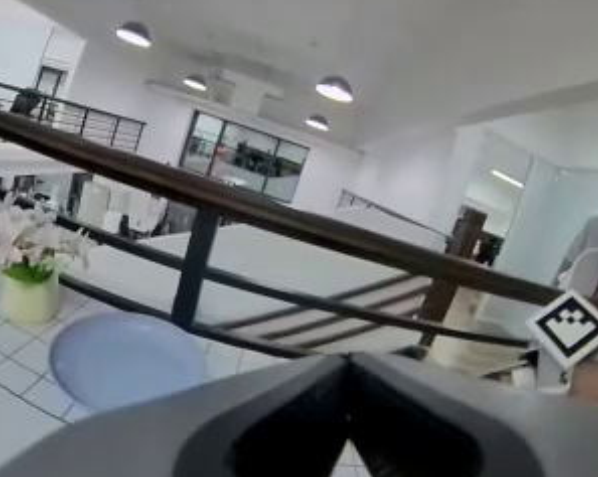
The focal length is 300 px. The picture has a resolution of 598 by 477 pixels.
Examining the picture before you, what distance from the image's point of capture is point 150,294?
91.22 inches

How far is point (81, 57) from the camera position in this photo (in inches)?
170.91

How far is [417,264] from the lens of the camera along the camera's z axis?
2.600ft

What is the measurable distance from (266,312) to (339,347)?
660 mm

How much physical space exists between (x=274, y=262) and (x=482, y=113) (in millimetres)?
2269

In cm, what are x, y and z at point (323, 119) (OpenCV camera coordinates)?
(50.5, -265.2, 639.5)

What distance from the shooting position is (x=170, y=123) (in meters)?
6.690

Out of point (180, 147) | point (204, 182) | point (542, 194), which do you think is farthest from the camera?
point (180, 147)

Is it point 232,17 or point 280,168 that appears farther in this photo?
point 280,168

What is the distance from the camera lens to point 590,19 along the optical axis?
105.2cm

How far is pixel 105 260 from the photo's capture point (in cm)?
227.1

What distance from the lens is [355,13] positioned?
3382 millimetres

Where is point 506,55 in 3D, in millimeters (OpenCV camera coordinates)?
(1718, -1534, 1905)

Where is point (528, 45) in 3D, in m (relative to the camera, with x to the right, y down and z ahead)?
(1.736, -1.475, 1.642)

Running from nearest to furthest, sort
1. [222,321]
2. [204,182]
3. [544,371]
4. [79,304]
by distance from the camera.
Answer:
[544,371]
[79,304]
[204,182]
[222,321]

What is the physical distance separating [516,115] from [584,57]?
2.852 ft

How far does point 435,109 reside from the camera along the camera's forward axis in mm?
3118

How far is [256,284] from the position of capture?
82.0 centimetres

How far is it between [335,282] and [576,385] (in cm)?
216.8

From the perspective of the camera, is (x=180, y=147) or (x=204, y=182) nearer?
(x=204, y=182)

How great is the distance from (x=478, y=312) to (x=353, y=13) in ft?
14.780

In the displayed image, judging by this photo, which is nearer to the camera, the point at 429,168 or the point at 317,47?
the point at 429,168

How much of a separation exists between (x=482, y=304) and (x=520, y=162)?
204.3cm
